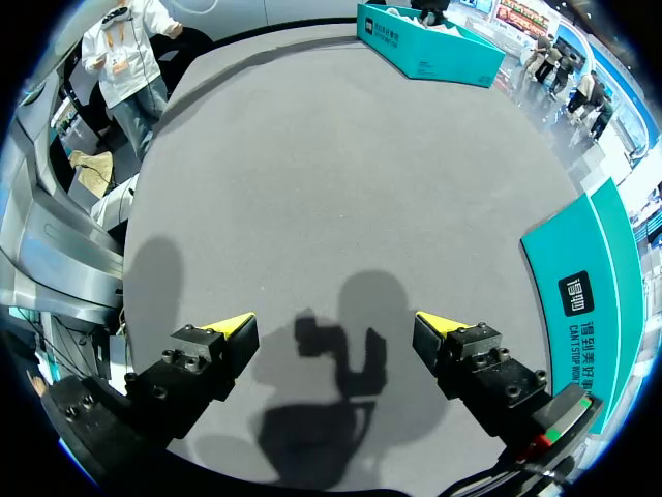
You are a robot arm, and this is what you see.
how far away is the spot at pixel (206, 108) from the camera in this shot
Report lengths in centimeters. That's 35.9 cm.
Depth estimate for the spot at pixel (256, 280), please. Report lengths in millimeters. The spot at pixel (256, 280) sits about 229 mm away.
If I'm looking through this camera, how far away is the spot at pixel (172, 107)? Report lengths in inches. About 15.1 in from the camera.
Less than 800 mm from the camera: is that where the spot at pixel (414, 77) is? yes
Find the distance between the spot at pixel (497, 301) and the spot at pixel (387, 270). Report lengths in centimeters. Roughly 15.5 cm in a straight line.
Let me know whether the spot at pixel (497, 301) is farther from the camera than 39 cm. no
